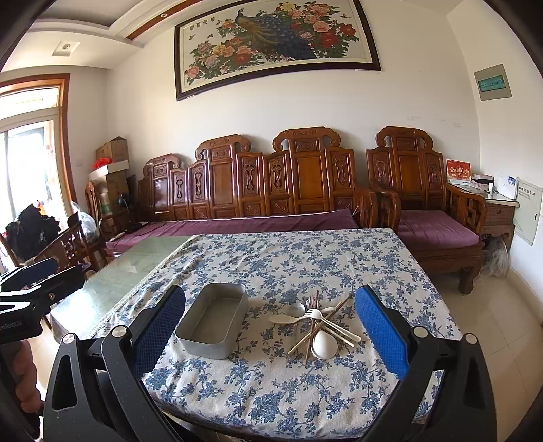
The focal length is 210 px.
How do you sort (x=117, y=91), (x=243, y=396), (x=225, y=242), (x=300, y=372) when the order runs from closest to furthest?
(x=243, y=396) → (x=300, y=372) → (x=225, y=242) → (x=117, y=91)

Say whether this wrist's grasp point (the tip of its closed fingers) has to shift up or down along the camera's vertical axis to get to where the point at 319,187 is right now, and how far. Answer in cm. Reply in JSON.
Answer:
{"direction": "up", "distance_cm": 34.8}

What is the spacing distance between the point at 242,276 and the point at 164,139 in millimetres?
1775

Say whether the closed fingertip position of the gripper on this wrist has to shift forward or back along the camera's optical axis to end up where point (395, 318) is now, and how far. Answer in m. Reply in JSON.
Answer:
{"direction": "back", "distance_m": 0.052}

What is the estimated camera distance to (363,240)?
2.592 feet

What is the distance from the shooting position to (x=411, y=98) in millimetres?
1150

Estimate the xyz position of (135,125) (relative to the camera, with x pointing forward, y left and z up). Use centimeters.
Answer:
(174.3, 148.7, 114.9)

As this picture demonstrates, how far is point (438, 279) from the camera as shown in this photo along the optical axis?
876 mm

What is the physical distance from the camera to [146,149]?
182.1cm

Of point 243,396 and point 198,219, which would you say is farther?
point 198,219

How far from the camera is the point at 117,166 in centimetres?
167.7

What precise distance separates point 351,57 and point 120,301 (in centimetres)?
206.1

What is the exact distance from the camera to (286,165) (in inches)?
60.52

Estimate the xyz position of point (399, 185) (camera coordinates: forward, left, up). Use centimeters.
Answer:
(133.7, -97.8, 33.5)

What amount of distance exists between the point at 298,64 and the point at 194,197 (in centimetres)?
144.7

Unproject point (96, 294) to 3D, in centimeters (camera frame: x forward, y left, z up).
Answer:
(58.9, 69.2, -26.0)

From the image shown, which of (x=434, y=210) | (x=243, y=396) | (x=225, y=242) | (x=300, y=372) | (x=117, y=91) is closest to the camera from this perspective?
(x=243, y=396)

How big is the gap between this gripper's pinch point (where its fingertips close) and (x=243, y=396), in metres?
0.301

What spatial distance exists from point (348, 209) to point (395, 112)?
90.6cm

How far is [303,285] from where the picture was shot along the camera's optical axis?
0.582 metres

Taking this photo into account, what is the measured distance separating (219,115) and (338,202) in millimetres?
1226

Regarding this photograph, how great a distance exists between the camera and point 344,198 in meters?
1.469

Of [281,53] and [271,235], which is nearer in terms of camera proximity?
[271,235]

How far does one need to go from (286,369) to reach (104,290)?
0.753m

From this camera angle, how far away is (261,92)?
142.9 cm

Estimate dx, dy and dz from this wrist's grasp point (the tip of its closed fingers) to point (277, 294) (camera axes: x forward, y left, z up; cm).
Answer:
(42.8, -1.8, -14.3)

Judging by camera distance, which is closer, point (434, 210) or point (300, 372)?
point (300, 372)
